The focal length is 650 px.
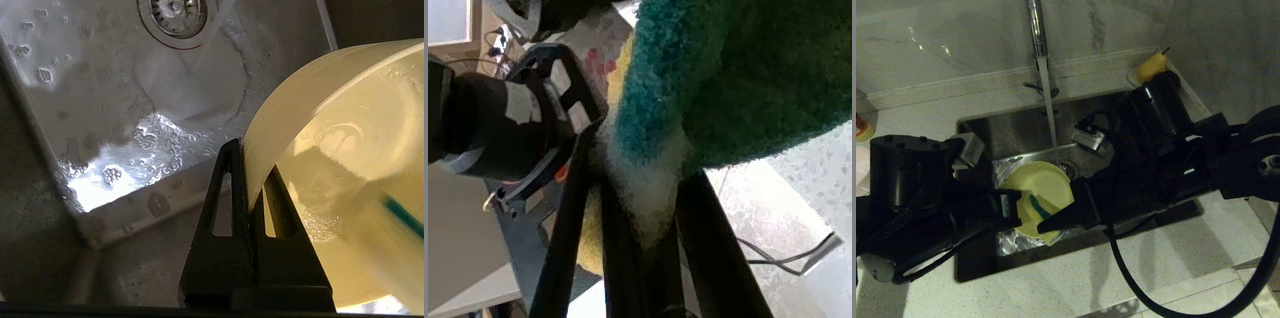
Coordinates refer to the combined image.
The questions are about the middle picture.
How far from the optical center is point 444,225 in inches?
61.24

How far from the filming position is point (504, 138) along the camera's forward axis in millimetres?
500

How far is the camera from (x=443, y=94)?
45.1cm

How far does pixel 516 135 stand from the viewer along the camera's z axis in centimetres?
50.7

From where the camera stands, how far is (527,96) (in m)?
0.53
